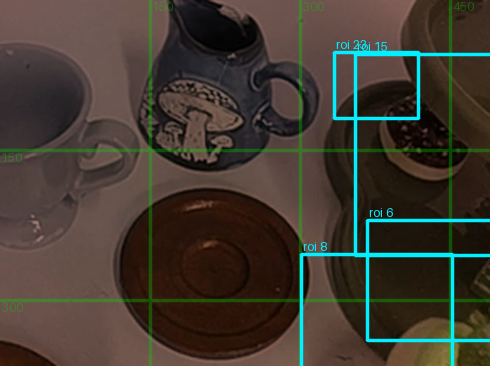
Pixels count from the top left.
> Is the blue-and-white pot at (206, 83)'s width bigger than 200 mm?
no
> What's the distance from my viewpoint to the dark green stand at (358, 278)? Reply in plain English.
The camera is separated from the dark green stand at (358, 278) by 322 mm.
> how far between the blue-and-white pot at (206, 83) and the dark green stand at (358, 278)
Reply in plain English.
The Euclidean distance from the blue-and-white pot at (206, 83) to the dark green stand at (358, 278) measures 149 mm.
